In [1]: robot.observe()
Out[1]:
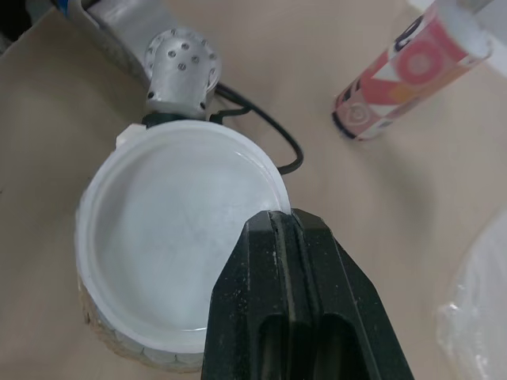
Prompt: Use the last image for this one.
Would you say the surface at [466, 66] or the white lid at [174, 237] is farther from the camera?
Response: the surface at [466, 66]

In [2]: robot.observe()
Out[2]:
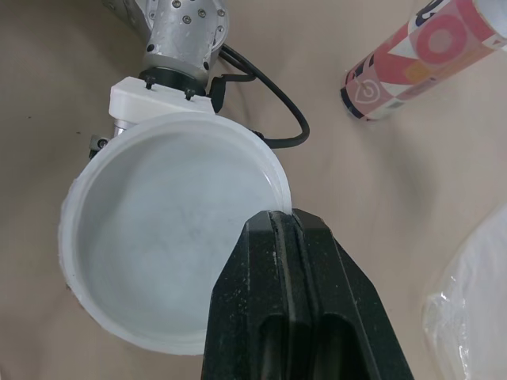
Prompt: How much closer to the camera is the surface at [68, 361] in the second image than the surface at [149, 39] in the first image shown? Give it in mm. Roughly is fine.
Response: 44mm

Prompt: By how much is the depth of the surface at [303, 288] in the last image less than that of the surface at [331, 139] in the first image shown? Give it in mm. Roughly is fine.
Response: 295mm

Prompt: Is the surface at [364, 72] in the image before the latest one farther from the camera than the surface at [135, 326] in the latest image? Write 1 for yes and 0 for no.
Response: 1

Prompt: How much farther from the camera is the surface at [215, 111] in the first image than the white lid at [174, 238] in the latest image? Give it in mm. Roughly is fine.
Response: 190mm

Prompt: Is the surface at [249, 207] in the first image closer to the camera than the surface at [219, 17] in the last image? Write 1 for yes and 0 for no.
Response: 1

